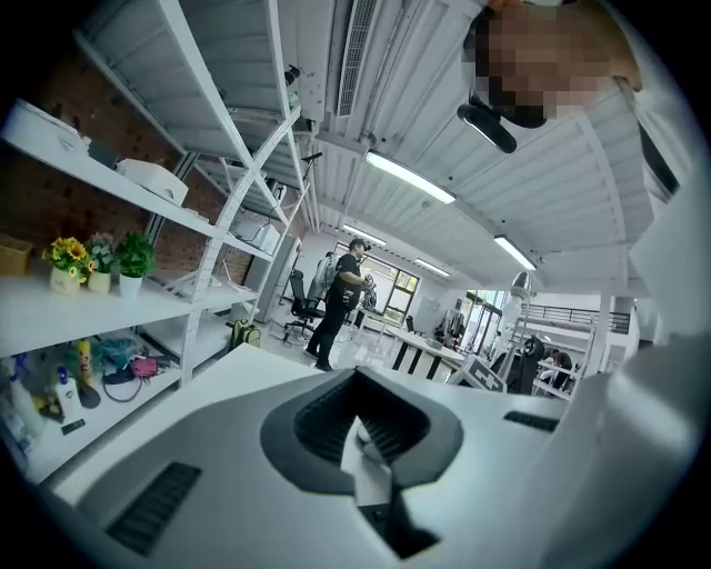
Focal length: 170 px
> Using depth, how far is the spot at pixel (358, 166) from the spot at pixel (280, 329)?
287 centimeters
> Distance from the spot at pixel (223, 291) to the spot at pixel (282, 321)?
195 centimeters
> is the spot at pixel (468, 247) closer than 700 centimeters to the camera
yes
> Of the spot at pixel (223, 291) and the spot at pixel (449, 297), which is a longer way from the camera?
the spot at pixel (449, 297)
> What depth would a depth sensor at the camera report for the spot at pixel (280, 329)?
249 centimeters
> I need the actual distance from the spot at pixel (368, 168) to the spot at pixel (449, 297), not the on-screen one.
412 centimeters
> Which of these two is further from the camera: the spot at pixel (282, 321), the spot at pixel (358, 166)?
the spot at pixel (282, 321)
